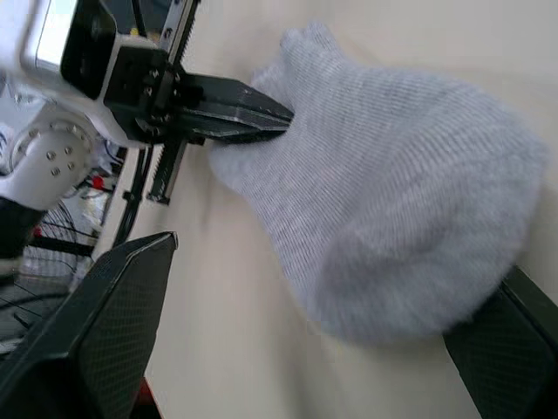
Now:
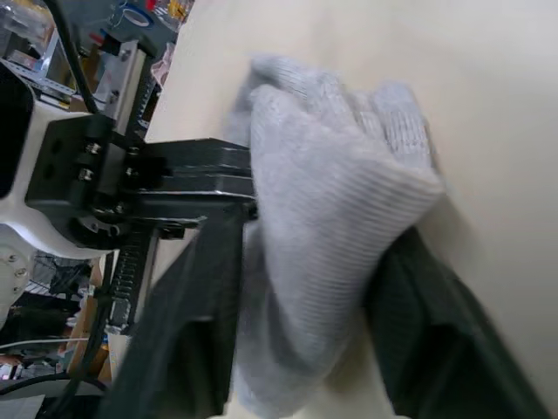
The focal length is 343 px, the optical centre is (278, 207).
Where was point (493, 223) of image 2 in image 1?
[348, 31]
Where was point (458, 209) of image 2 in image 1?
[333, 33]
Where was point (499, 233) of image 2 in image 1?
[350, 34]
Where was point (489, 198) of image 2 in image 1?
[346, 21]
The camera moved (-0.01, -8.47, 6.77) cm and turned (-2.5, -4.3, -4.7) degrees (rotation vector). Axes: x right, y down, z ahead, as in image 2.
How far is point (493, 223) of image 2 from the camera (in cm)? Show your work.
In image 1: (348, 31)
Lens distortion: small
With the camera's turn undone = (348, 31) rotated by (2.5, 4.3, 4.7) degrees = (393, 16)
Shift in y = 16 - 223 = -207 px
Pixels from centre = 16 - 207 = -191 px
Depth = (focal length * move down - pixels from centre * move ahead) / shift = (343 * (-8.47) - (-191) * 6.77) / (-207) = (-2905.21 - (-1293.07)) / (-207) = -1612.14 / (-207) = 7.8 cm
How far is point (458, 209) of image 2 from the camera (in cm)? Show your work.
In image 1: (333, 33)
Lens distortion: small
With the camera's turn undone = (333, 33) rotated by (2.5, 4.3, 4.7) degrees = (377, 17)
Shift in y = 17 - 209 = -192 px
Pixels from centre = 17 - 207 = -190 px
Depth = (focal length * move down - pixels from centre * move ahead) / shift = (343 * (-8.47) - (-190) * 6.77) / (-192) = (-2905.21 - (-1286.3)) / (-192) = -1618.91 / (-192) = 8.4 cm
